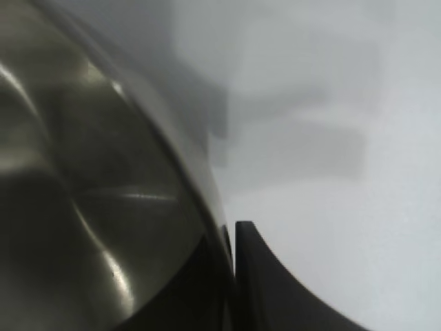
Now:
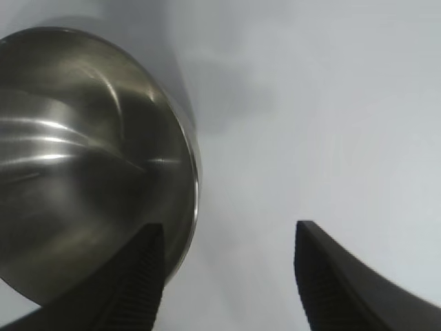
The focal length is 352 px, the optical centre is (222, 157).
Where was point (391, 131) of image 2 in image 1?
[405, 131]
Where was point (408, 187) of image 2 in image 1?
[430, 227]
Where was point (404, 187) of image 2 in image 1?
[423, 227]
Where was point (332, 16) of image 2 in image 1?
out of view
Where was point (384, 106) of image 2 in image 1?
[397, 86]
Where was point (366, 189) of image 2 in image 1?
[358, 229]
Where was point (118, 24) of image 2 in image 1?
out of view
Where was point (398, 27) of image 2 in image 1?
out of view
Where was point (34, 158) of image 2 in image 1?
out of view
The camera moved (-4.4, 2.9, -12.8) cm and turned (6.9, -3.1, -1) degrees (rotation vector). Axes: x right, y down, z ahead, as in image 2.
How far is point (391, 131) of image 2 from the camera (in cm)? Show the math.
In image 1: (405, 131)
Lens distortion: small
Without the rotation = (405, 131) rotated by (-6.9, 3.1, 1) degrees = (430, 177)
Disparity in y = 177 - 131 = 46 px
Pixels from centre = 177 - 157 = 20 px
Depth = (focal length · move down - pixels from centre · move ahead) / disparity = (352 · 2.9 - 20 · (-12.8)) / 46 = (1020.8 - (-256)) / 46 = 1276.8 / 46 = 27.8 cm
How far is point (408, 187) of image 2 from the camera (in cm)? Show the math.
In image 1: (430, 227)
Lens distortion: small
Without the rotation = (430, 227) rotated by (-6.9, 3.1, 1) degrees = (462, 280)
Disparity in y = 280 - 187 = 93 px
Pixels from centre = 280 - 157 = 123 px
Depth = (focal length · move down - pixels from centre · move ahead) / disparity = (352 · 2.9 - 123 · (-12.8)) / 93 = (1020.8 - (-1574.4)) / 93 = 2595.2 / 93 = 27.9 cm
